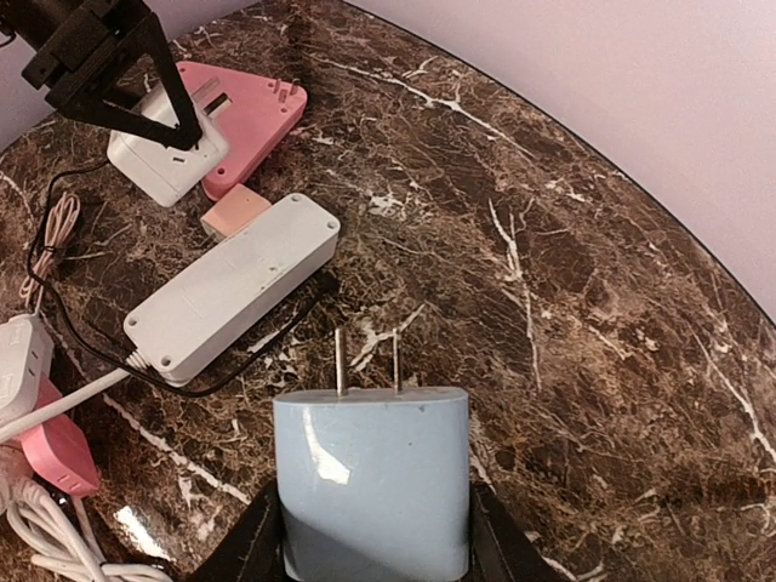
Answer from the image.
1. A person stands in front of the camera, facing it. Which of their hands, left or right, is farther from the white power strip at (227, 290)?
left
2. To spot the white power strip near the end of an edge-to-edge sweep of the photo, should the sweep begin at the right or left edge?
right
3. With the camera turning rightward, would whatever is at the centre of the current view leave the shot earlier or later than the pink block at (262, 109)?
later
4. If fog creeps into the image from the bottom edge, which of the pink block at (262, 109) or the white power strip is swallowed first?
the white power strip
